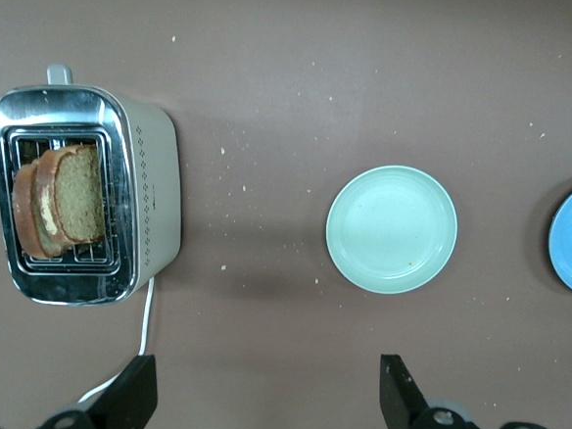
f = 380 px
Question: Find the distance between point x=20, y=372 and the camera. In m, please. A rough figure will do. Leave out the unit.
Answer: 0.66

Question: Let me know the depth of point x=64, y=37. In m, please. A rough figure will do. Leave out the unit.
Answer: 0.57

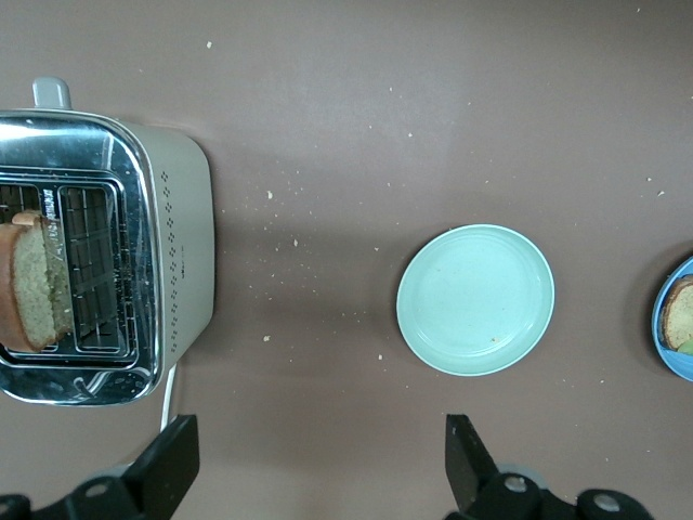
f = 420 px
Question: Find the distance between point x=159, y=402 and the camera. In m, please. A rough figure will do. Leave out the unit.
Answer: 0.57

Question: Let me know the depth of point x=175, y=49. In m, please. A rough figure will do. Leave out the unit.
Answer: 0.47

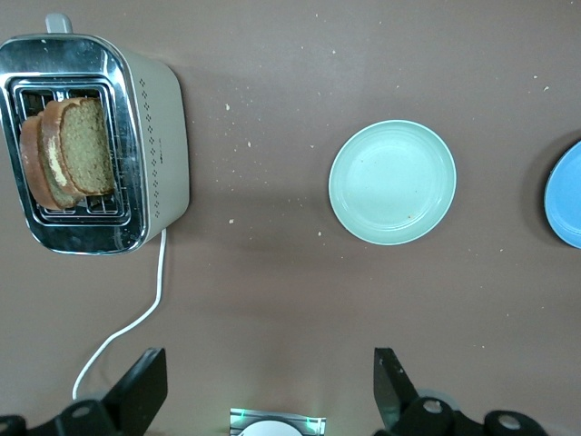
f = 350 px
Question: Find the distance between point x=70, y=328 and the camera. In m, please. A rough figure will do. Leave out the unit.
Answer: 0.67

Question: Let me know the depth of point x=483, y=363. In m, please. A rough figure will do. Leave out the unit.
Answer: 0.66

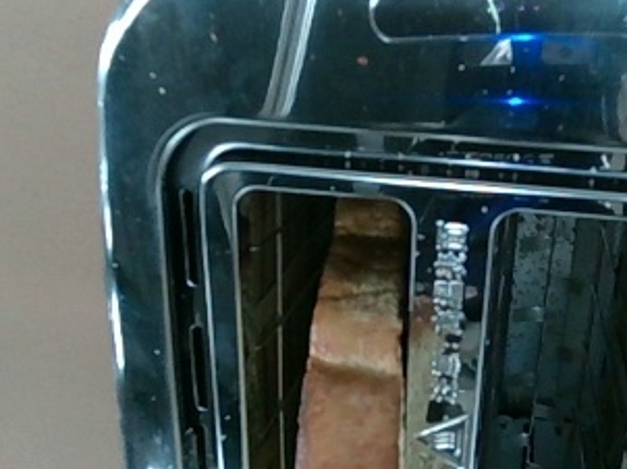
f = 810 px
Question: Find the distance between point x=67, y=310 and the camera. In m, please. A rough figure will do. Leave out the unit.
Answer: 0.41

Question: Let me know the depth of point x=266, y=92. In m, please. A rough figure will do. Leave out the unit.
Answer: 0.15

